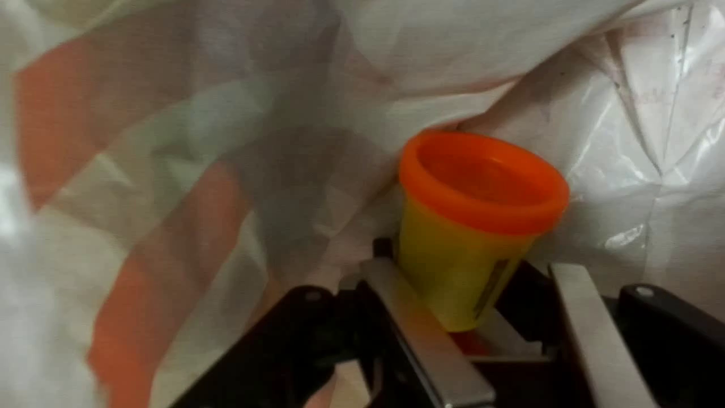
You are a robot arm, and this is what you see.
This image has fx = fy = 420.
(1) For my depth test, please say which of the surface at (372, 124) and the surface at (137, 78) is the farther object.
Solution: The farther one is the surface at (372, 124).
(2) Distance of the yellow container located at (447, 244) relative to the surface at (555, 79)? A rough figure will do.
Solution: Just about 0.07 m.
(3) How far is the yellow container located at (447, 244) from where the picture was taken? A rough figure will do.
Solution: It's roughly 0.11 m from the lens.
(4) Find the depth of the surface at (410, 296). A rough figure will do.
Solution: Its depth is about 0.11 m.
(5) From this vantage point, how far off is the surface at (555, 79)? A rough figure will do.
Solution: I'd estimate 0.14 m.
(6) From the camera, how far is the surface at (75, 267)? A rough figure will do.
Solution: Approximately 0.13 m.
